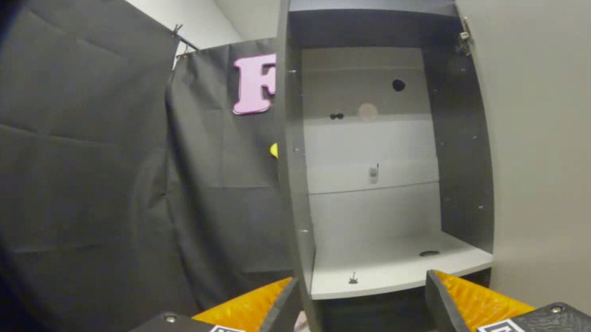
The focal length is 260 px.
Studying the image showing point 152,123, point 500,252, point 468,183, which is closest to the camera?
point 500,252

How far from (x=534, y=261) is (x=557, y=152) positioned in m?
0.206

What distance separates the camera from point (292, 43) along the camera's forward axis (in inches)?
19.23

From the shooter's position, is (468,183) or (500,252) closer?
(500,252)

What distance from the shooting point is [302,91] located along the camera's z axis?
26.80 inches

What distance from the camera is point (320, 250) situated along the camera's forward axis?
657 mm

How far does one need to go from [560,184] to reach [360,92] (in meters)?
0.567

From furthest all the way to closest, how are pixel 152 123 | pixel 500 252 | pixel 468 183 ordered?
pixel 152 123
pixel 468 183
pixel 500 252

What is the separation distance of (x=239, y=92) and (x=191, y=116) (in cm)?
26.4

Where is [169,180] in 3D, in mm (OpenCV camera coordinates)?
(-586, 87, 1078)

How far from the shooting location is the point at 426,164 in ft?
2.119

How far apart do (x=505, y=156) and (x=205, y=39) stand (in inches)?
101.13

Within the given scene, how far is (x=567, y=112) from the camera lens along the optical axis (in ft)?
0.595

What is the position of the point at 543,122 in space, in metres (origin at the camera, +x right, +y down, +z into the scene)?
(0.351, -0.064, 0.232)

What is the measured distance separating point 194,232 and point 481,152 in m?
1.113

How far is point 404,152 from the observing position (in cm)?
65.4

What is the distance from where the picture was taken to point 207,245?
3.430 ft

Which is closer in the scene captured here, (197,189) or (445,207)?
(445,207)

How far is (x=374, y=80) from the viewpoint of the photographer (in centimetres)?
66.2

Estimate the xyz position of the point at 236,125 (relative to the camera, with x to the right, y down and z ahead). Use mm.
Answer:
(-272, -196, 1113)

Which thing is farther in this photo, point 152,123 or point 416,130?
point 152,123

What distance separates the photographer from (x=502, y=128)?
332 millimetres
